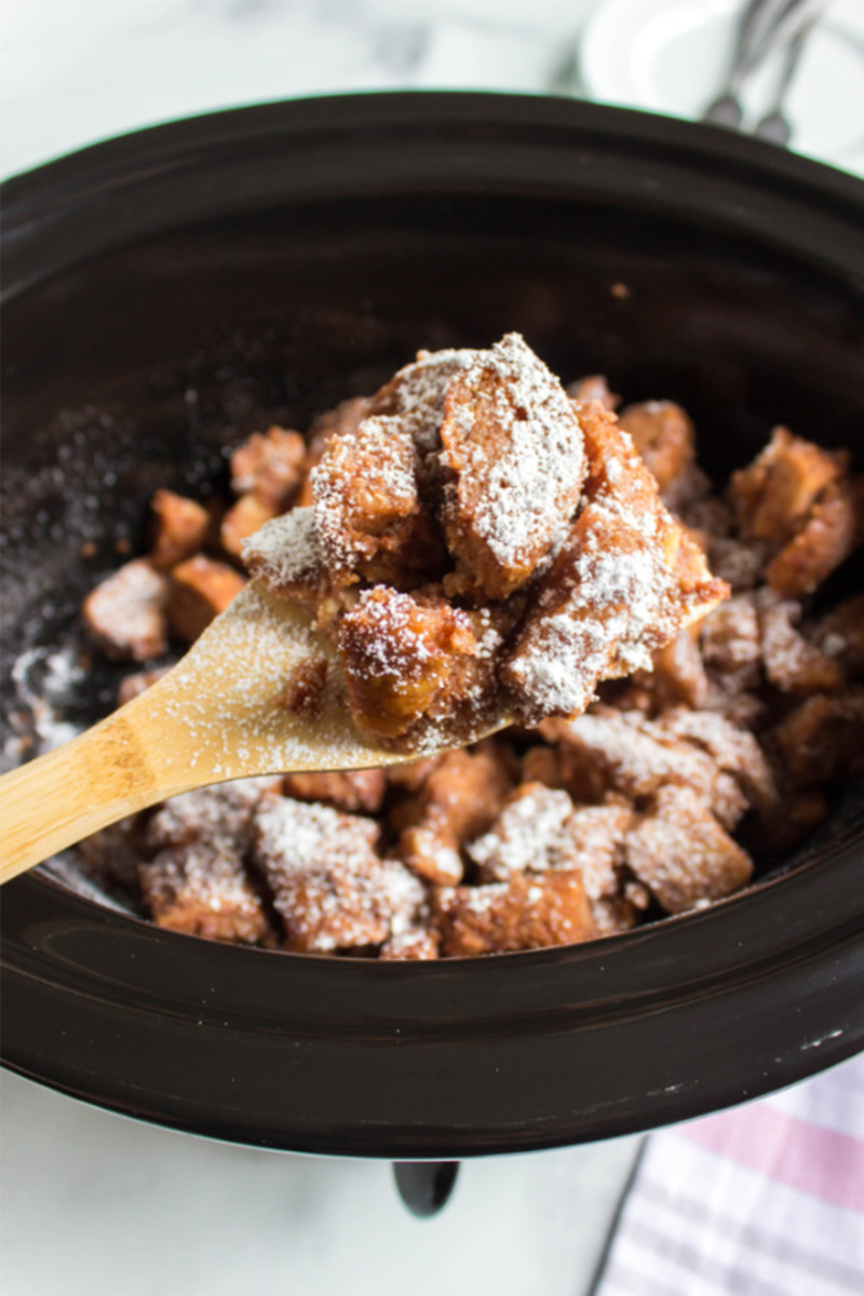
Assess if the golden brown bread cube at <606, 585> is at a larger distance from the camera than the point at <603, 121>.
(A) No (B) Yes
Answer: (A)
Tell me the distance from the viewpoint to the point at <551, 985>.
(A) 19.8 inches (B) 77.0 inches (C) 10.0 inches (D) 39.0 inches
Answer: (C)
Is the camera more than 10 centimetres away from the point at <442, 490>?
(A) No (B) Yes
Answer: (B)
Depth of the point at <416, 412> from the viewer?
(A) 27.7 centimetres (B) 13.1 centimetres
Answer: (A)
